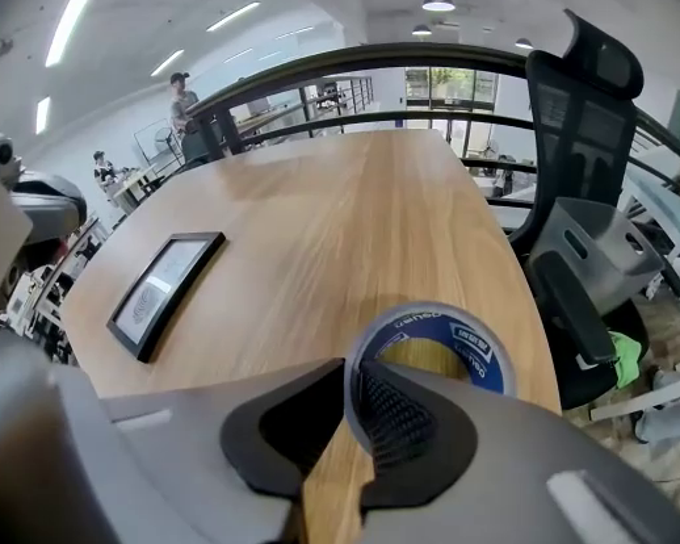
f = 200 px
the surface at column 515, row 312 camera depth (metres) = 0.136
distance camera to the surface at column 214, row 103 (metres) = 0.605
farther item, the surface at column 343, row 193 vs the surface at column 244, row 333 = surface at column 343, row 193
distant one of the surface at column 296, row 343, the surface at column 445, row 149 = surface at column 445, row 149
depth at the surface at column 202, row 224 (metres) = 0.356
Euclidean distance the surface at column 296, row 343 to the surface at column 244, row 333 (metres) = 0.057
